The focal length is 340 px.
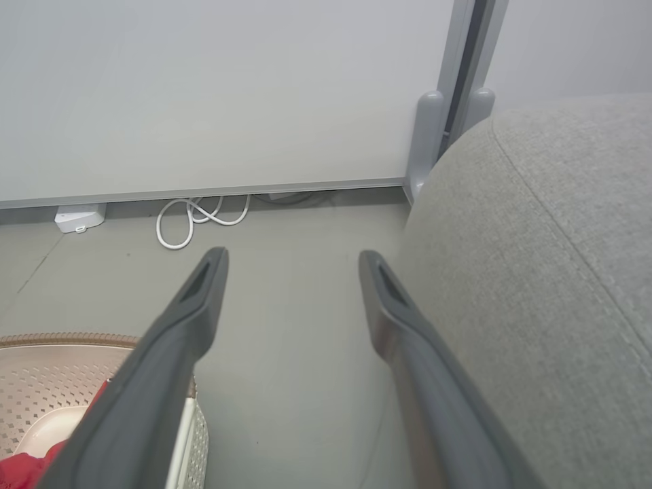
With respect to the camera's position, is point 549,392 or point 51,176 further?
point 51,176

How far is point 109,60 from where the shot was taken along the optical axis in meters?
0.459

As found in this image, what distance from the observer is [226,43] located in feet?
1.514

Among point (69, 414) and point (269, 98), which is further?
point (269, 98)

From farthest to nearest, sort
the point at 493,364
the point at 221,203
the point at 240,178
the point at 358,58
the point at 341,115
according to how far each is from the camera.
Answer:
the point at 221,203 → the point at 240,178 → the point at 341,115 → the point at 358,58 → the point at 493,364

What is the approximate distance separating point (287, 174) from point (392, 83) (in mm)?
238

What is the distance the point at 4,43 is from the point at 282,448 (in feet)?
2.277

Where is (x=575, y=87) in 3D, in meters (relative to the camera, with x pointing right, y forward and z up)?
(0.400, 0.546, 0.252)

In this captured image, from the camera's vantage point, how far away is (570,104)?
10.14 inches

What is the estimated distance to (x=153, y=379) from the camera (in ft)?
0.205

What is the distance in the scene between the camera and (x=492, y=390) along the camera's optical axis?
0.183 meters

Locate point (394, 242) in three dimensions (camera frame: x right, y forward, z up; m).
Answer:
(0.129, 0.645, 0.005)

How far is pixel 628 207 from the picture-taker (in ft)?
0.554

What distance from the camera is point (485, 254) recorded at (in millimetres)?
211

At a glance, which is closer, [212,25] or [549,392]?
[549,392]

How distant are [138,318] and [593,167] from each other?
1.945 feet

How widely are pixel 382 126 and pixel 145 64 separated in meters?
0.390

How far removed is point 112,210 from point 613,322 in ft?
2.778

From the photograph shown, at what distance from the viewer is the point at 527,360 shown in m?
0.165

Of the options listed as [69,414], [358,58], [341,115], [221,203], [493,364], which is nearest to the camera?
[493,364]

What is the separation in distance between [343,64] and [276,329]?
0.417m

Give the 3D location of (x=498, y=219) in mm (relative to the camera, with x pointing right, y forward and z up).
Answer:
(105, 211, 15)

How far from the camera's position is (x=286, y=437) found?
1.344 feet
